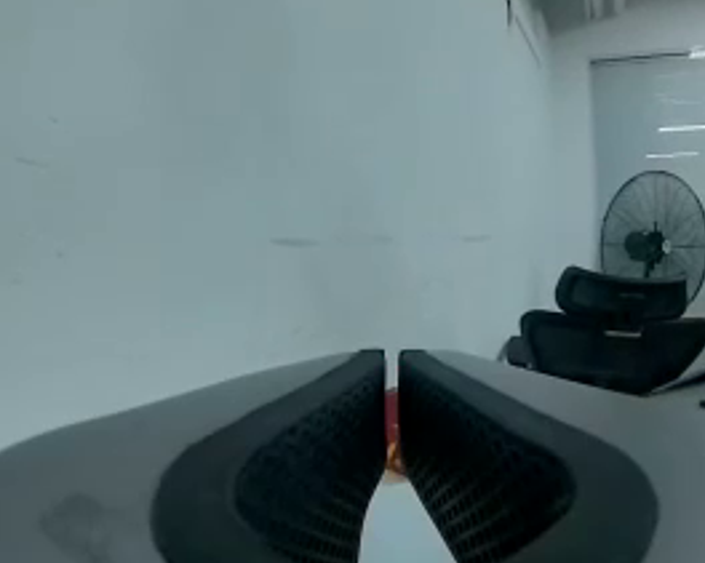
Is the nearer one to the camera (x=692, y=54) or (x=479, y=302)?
(x=479, y=302)

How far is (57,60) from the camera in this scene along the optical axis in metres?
0.279

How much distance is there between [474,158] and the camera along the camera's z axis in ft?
3.740

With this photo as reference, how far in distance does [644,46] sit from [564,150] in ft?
3.119

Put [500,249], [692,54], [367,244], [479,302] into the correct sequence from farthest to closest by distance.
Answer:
[692,54], [500,249], [479,302], [367,244]

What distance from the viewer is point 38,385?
33.0 cm

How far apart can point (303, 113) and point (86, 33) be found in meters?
0.311

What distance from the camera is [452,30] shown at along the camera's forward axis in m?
0.938

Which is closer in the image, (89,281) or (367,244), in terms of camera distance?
(89,281)

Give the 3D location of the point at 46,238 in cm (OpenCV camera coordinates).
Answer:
(-27.0, -2.2, 31.6)

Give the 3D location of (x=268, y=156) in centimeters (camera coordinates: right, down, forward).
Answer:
(-11.3, -16.0, 50.5)

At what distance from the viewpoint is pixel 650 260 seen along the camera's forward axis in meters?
1.759

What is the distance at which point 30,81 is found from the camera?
0.267 meters

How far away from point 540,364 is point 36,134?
3.950 ft

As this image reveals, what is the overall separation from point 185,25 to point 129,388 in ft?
1.294

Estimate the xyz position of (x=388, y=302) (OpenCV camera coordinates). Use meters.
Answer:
(0.070, 0.043, 0.808)

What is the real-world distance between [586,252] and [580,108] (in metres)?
0.979

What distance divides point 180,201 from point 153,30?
187mm

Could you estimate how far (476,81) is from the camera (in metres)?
1.117

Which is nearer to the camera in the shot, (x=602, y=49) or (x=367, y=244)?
(x=367, y=244)

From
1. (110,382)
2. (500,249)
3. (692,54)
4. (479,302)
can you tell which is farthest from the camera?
(692,54)

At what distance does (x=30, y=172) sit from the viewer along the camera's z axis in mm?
290

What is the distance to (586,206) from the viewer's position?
7.776 ft
